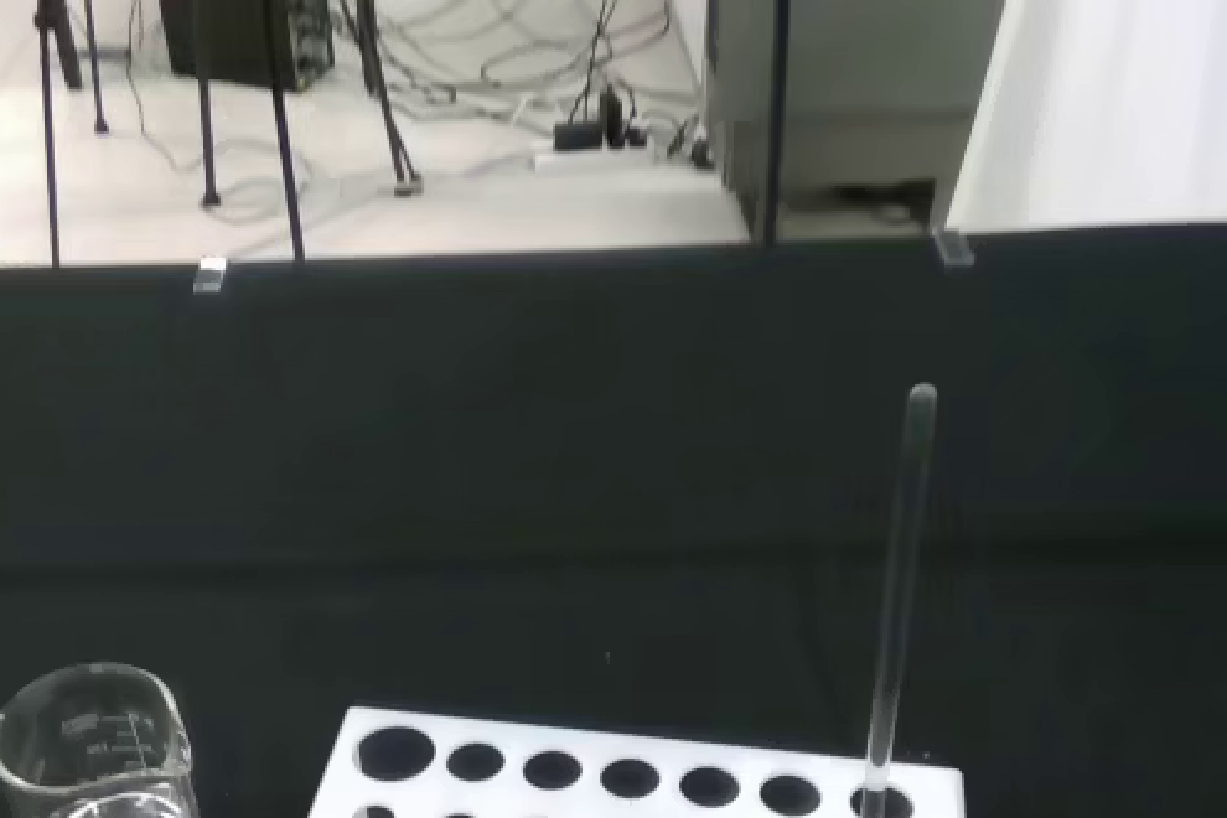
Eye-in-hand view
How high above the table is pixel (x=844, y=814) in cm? It's 8.7 cm up.
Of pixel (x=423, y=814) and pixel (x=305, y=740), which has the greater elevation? It's pixel (x=423, y=814).
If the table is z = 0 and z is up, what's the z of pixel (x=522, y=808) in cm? It's 8.7 cm up.
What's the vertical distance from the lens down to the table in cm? The camera is at 49.3 cm.
